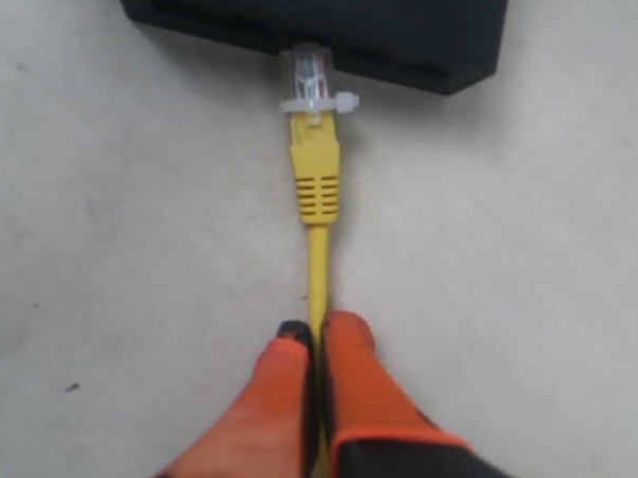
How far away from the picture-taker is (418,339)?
0.448 feet

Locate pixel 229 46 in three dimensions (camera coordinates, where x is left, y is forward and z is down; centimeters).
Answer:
(2.2, 12.5, -4.6)

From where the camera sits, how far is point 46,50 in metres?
0.12

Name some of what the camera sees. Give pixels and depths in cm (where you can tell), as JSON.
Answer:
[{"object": "black network box", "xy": [398, 30], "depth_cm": 10.9}, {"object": "yellow ethernet cable", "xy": [315, 178]}]

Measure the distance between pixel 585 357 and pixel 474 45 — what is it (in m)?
0.09

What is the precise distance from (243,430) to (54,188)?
0.249ft

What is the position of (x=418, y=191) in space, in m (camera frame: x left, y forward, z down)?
(-0.026, 0.136, -0.012)

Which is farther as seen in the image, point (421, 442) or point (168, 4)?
point (168, 4)

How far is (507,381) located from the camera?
14.2 cm

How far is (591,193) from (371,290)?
0.220 ft

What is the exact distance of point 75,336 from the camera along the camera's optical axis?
0.12 meters

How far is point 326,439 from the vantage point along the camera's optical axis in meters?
0.11

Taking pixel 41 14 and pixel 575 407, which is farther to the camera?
pixel 575 407

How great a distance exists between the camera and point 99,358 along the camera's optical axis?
0.400ft

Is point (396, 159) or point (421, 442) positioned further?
point (396, 159)

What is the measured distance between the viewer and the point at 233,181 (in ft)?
0.41

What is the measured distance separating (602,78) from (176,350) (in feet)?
0.44

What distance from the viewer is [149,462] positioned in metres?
0.12
